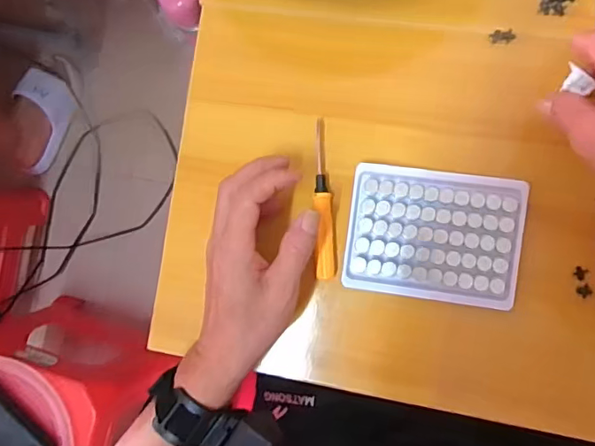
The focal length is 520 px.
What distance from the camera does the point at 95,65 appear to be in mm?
943

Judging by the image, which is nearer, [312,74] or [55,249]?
[312,74]

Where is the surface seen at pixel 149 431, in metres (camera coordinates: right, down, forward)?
(-0.106, 0.150, 0.369)

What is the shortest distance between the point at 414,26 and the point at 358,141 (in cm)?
10.2

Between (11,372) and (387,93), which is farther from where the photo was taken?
(11,372)

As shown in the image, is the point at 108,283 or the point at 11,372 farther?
the point at 108,283

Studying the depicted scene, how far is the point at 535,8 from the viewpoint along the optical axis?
15.56 inches

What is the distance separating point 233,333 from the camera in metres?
0.362

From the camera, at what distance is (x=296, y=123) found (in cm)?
44.7

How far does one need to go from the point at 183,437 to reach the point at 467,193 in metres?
0.272

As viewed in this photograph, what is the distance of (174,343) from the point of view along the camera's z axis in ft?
1.467

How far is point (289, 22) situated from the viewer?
0.424 meters

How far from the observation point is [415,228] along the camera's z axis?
39.5 cm

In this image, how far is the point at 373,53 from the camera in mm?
430

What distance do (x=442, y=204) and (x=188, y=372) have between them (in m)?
0.227

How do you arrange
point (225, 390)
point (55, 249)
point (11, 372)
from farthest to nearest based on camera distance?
1. point (55, 249)
2. point (11, 372)
3. point (225, 390)

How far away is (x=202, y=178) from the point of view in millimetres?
438

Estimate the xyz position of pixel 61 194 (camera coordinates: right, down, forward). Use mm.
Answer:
(-424, -51, 939)

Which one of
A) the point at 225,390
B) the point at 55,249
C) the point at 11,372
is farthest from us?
the point at 55,249

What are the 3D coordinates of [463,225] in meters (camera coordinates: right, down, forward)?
(0.126, 0.002, 0.388)

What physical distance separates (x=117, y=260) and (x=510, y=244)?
74.7 centimetres

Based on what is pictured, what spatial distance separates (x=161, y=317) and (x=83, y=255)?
561mm

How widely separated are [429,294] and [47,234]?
76.6cm
